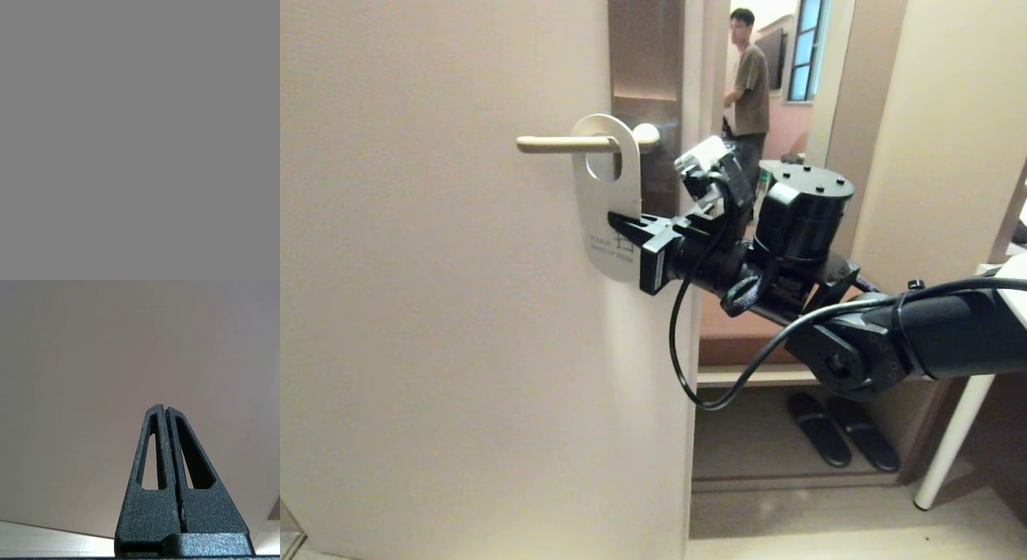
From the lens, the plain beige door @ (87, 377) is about 55.3 centimeters away.
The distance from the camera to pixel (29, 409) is 61.6 centimeters.
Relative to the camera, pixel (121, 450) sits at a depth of 65.4 centimeters.
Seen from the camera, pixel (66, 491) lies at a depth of 76.9 centimeters.
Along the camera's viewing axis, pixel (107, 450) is 65.8 centimeters out.
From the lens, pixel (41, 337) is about 51.4 centimeters away.
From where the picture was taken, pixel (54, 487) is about 76.6 centimeters away.
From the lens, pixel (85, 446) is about 66.0 centimeters away.
